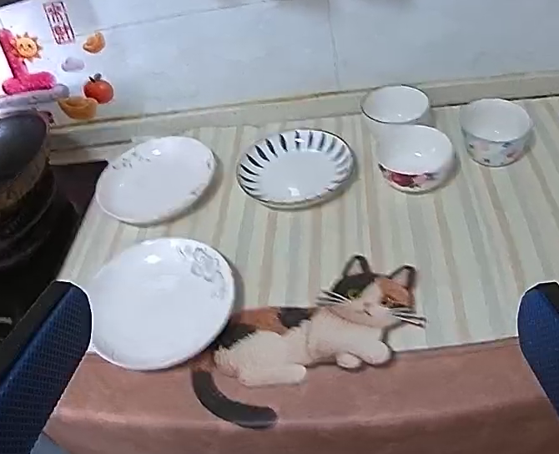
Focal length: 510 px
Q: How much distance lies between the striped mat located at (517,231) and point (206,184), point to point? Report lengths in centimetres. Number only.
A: 47.6
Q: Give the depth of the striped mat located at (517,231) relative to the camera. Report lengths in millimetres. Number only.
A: 652
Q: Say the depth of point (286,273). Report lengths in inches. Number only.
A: 27.0
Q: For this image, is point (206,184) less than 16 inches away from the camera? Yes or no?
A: No
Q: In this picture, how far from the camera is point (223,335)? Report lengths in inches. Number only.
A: 24.8
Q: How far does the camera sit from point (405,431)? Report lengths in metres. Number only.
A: 0.530
